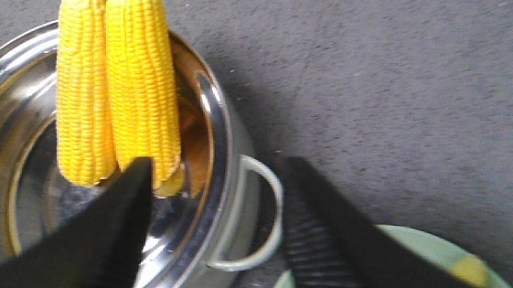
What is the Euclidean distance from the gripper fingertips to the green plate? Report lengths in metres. Approximately 0.282 metres.
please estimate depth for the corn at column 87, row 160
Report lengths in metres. It's roughly 0.353 metres from the lens.
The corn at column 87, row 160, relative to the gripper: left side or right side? Left for the corn at column 87, row 160.
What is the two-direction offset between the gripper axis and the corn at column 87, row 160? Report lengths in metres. Move the gripper 0.101 metres to the left and 0.116 metres down.
